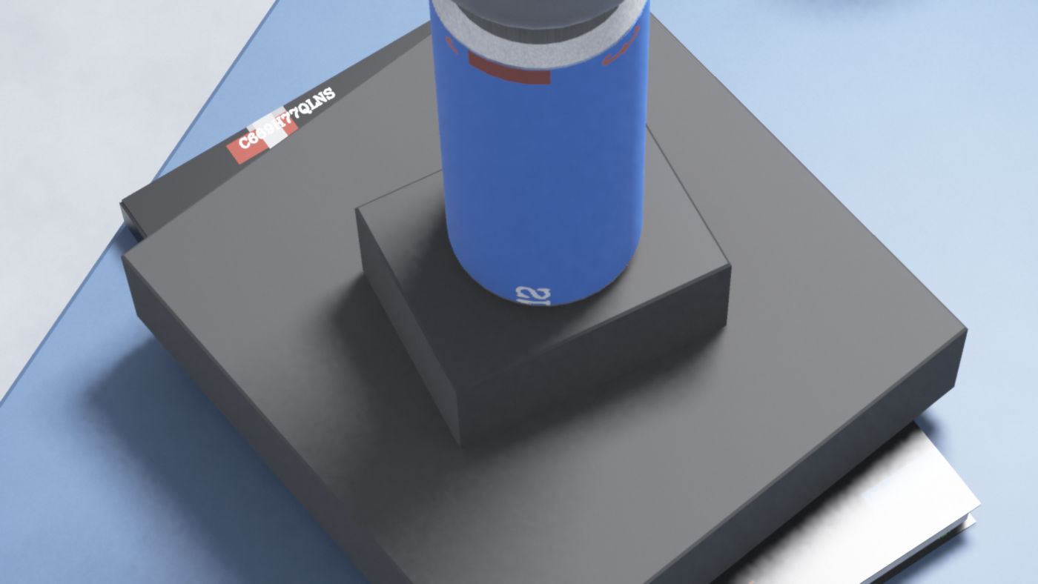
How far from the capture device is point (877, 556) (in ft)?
3.079

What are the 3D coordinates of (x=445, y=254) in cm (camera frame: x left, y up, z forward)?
(2.0, 1.0, 89.5)

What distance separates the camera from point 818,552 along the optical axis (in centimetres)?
93.9

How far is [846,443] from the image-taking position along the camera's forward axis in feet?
3.038

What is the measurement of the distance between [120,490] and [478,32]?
0.253m

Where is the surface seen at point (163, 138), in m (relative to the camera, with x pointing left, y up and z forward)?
(0.195, 0.084, 1.812)

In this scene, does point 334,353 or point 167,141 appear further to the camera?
point 167,141

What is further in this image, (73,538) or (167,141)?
(167,141)

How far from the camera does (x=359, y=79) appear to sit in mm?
1011

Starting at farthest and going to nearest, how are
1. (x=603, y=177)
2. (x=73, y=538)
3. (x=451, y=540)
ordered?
(x=73, y=538), (x=451, y=540), (x=603, y=177)

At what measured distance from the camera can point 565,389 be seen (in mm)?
909

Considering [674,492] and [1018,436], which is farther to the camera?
[1018,436]

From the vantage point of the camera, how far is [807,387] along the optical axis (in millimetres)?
918

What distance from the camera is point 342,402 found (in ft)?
3.012

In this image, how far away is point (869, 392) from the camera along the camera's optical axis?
91.7cm

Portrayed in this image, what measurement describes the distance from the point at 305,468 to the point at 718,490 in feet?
0.374

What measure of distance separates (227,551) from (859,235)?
204mm

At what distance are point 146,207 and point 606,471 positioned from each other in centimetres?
17.7

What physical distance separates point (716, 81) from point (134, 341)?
0.191 metres

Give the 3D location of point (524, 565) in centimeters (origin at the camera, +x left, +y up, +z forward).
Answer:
(-0.2, -7.4, 89.6)

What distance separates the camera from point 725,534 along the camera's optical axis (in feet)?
2.985

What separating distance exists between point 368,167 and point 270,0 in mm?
913

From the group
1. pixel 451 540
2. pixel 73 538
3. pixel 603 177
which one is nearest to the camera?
pixel 603 177
